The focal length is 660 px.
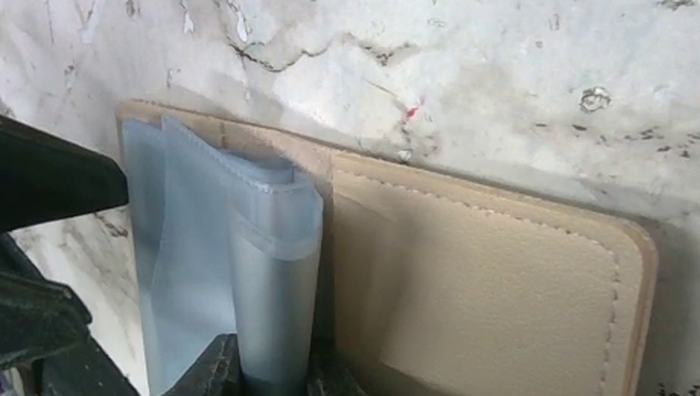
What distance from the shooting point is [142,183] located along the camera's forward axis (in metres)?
0.165

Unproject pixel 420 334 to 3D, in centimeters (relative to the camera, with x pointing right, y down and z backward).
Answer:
(1.2, 2.4, -11.8)

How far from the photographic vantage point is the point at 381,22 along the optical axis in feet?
0.385

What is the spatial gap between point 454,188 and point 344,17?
0.039 m

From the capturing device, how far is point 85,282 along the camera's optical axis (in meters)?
0.266

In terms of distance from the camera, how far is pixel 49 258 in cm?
29.8

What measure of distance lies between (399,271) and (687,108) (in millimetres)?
53

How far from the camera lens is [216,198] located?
14.6 cm

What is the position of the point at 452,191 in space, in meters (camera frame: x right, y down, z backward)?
(0.016, -0.001, -0.108)

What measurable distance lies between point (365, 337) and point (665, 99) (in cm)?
6.8

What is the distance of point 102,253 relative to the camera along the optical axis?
24.3 centimetres

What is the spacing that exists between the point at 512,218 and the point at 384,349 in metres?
0.040

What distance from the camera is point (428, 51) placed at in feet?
0.365

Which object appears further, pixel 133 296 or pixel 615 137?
pixel 133 296

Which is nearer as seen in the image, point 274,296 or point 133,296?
point 274,296

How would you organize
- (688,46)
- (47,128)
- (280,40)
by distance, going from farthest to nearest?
1. (47,128)
2. (280,40)
3. (688,46)

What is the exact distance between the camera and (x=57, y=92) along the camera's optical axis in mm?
241

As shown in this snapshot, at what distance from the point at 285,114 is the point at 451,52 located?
46 mm

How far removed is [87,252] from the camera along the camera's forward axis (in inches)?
10.14

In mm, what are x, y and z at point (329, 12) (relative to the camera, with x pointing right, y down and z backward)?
(-4, -34, -126)

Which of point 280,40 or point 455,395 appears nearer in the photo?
point 455,395

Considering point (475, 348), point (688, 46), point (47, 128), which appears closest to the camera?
point (688, 46)

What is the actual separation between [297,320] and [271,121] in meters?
0.048
